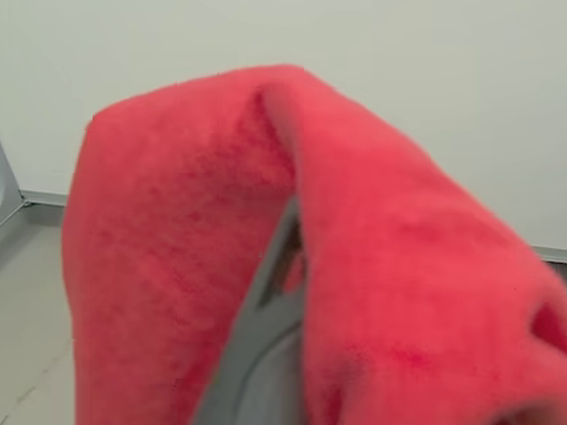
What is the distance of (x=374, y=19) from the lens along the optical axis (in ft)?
2.157

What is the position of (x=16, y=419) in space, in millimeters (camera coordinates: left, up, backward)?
(297, -230, -757)

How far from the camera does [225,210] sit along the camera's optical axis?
0.102m

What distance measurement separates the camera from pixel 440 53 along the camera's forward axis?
0.657 m

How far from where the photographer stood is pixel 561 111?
652mm

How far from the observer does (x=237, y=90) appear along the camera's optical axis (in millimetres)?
101

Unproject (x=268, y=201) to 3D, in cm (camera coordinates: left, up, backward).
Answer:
(0.2, 0.2, -9.9)

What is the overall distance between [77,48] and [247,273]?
0.771 meters

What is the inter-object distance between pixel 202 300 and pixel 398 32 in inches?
23.62

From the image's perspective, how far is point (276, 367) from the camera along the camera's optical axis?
7.2 centimetres

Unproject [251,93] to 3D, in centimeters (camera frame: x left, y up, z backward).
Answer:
(0.5, 1.8, -9.9)

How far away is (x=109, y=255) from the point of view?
0.371ft

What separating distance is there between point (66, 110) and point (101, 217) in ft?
2.656

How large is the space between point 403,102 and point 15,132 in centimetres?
55.4

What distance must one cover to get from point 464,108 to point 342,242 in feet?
2.131

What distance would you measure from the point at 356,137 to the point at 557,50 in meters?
0.612

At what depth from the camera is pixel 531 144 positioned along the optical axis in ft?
2.247

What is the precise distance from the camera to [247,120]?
98 millimetres
